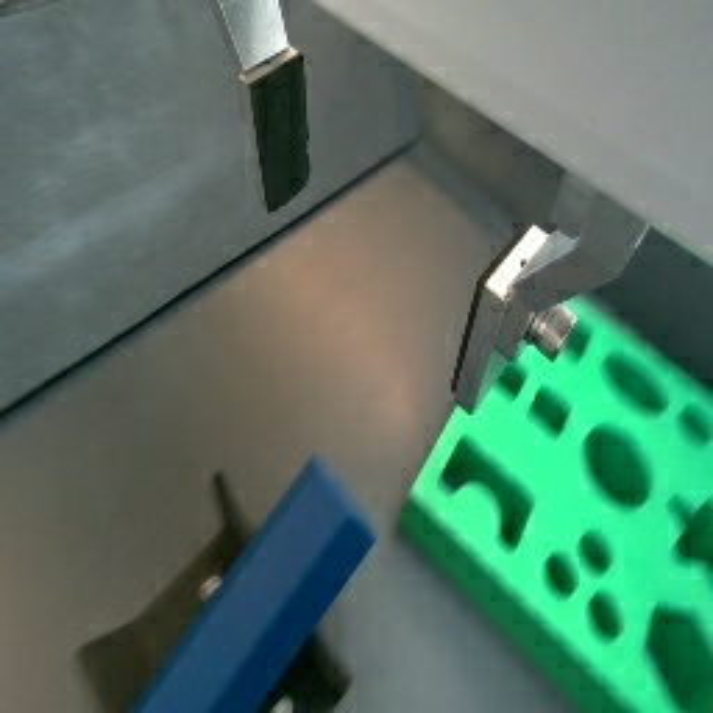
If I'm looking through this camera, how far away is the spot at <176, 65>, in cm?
40.5 centimeters.
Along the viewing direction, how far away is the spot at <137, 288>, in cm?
38.8 centimeters.
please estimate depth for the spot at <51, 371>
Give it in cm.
35.4 centimeters.
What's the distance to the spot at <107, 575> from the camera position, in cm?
30.1 centimeters.
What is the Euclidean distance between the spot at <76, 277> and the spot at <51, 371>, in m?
0.062 meters.
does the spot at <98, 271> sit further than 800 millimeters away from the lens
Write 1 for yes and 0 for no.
0
